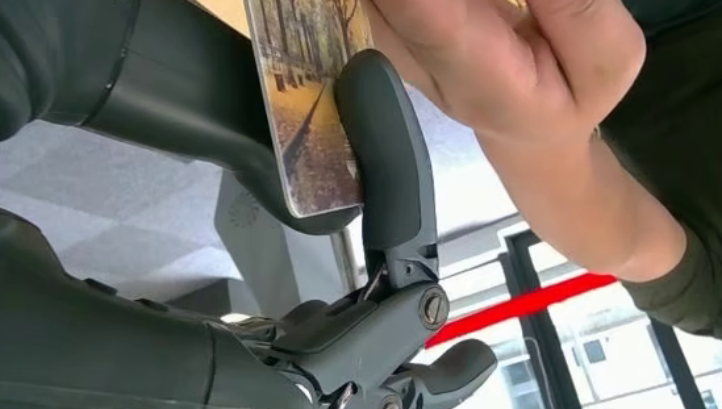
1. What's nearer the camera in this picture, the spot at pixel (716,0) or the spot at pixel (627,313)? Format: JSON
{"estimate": "spot at pixel (716,0)"}
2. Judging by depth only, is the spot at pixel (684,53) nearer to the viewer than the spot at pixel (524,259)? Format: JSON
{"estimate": true}
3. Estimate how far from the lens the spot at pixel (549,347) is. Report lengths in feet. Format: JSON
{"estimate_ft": 10.7}
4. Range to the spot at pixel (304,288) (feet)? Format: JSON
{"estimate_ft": 4.1}
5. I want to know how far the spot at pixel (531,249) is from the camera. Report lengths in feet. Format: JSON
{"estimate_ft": 11.7}
